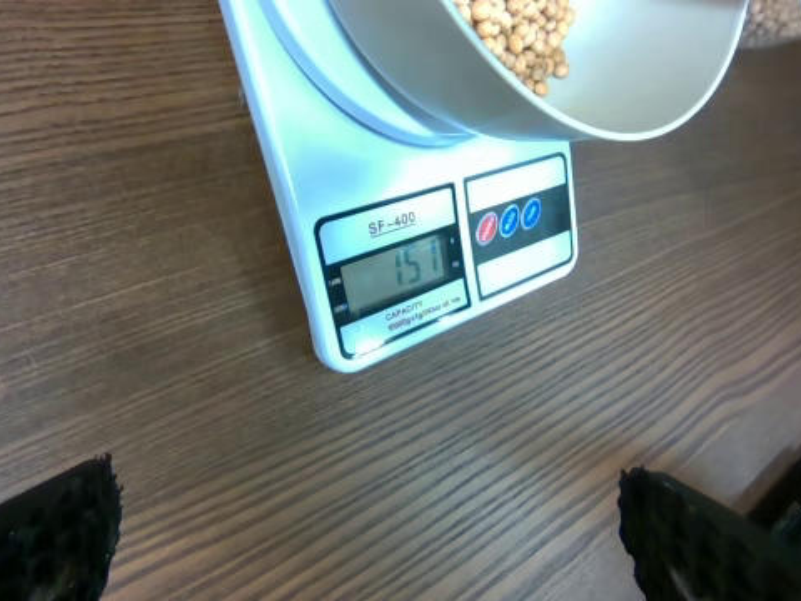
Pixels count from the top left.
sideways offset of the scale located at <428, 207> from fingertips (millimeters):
right 18
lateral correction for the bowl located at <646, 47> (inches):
right 3.9
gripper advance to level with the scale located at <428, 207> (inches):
5.6
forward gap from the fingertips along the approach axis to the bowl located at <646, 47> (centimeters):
15.5
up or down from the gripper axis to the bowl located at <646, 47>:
up
